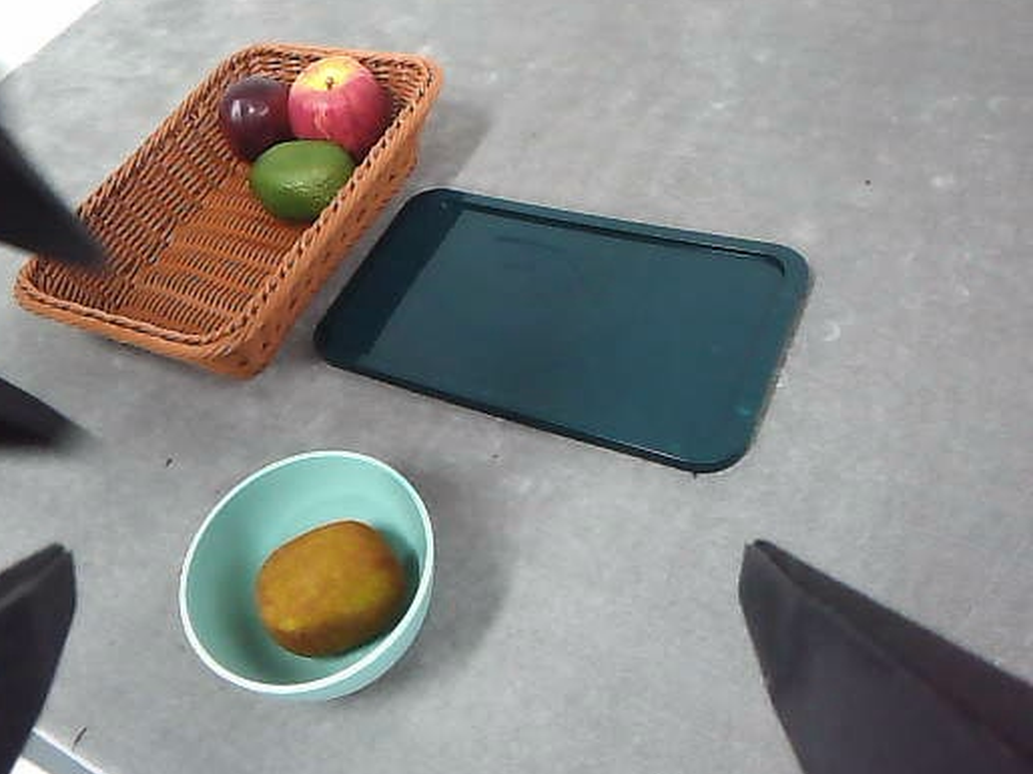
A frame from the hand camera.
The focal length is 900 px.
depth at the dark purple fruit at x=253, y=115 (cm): 64.6
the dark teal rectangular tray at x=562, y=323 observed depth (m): 0.538
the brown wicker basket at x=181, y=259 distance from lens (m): 0.646
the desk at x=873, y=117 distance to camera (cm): 59.5
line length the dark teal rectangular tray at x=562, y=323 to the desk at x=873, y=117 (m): 0.260
